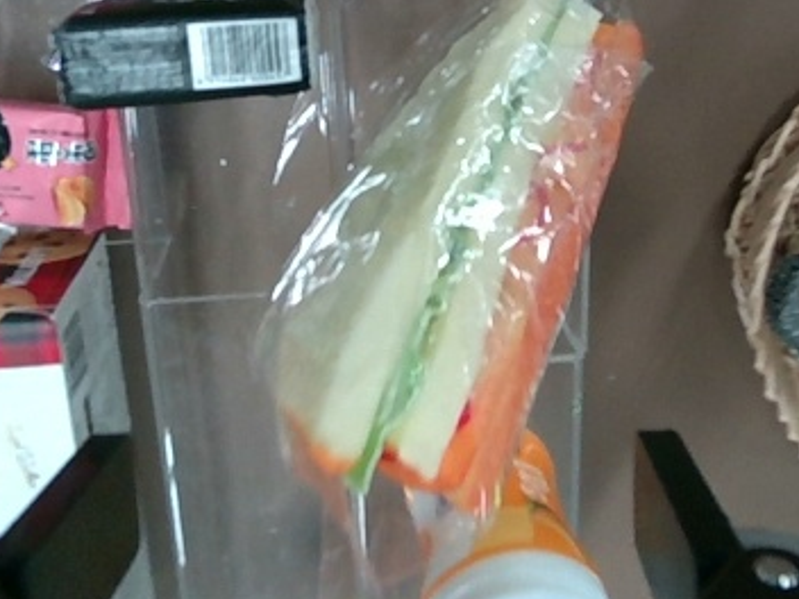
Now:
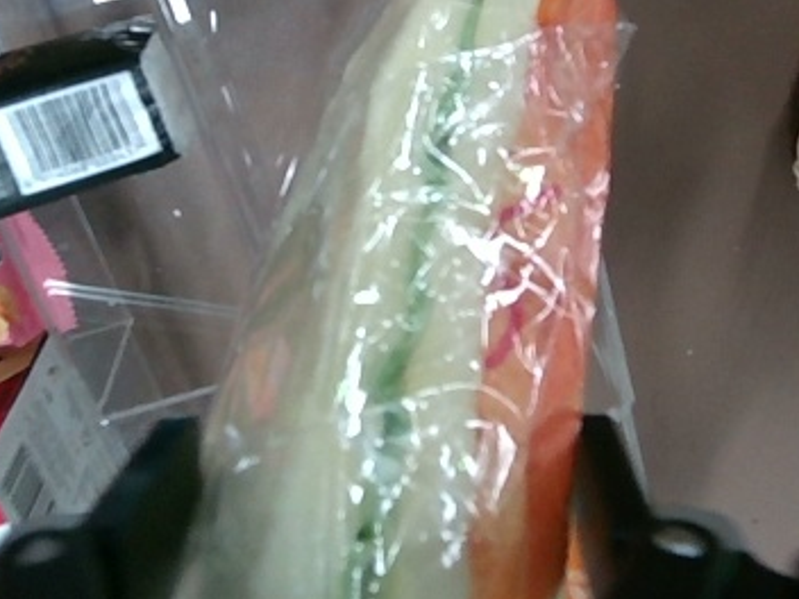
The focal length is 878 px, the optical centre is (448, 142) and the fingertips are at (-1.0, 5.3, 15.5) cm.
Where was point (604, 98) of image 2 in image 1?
[625, 105]
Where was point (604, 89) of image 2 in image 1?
[626, 98]
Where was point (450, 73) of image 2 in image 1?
[534, 55]
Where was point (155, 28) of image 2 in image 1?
out of view
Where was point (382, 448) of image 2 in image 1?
[455, 252]
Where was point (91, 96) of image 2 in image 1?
[265, 29]
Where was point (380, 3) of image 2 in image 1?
[488, 8]
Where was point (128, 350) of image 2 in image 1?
[166, 261]
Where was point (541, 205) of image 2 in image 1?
[573, 149]
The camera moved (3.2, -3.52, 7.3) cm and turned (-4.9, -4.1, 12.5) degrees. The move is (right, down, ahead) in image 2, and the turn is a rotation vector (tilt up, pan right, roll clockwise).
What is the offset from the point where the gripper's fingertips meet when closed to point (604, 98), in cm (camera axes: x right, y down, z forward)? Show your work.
Match in image 1: (625, 105)
Lens distortion: small
With the camera's turn undone = (625, 105) rotated by (4.9, 4.1, -12.5) degrees = (672, -17)
Disparity in y = -17 − 98 = -115 px
Pixels from centre = -17 − 142 = -159 px
Depth = (focal length × move down − pixels from centre × move ahead) / disparity = (878 × (-3.52) − (-159) × 7.3) / (-115) = (-3090.56 − (-1160.7)) / (-115) = -1929.86 / (-115) = 16.8 cm
Right of the camera = (x − centre x) × depth / focal length = (604 − 448) × 16.8 / 878 = 3.0 cm
Down from the camera = (y − centre y) × depth / focal length = (98 − 142) × 16.8 / 878 = -0.8 cm
Offset = (right, down, depth) − fingertips = (3.0, -0.8, 16.8) − (-1.0, 5.3, 15.5) = (4.0, -6.1, 1.3) cm
Between the fingers? no
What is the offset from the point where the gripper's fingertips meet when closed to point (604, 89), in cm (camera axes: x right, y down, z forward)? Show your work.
Match in image 1: (626, 98)
Lens distortion: small
With the camera's turn undone = (626, 98) rotated by (4.9, 4.1, -12.5) degrees = (672, -24)
Disparity in y = -24 − 89 = -113 px
Pixels from centre = -24 − 142 = -166 px
Depth = (focal length × move down − pixels from centre × move ahead) / disparity = (878 × (-3.52) − (-166) × 7.3) / (-113) = (-3090.56 − (-1211.8)) / (-113) = -1878.76 / (-113) = 16.6 cm
Right of the camera = (x − centre x) × depth / focal length = (604 − 448) × 16.6 / 878 = 2.9 cm
Down from the camera = (y − centre y) × depth / focal length = (89 − 142) × 16.6 / 878 = -1.0 cm
Offset = (right, down, depth) − fingertips = (2.9, -1.0, 16.6) − (-1.0, 5.3, 15.5) = (3.9, -6.3, 1.1) cm
Between the fingers? no
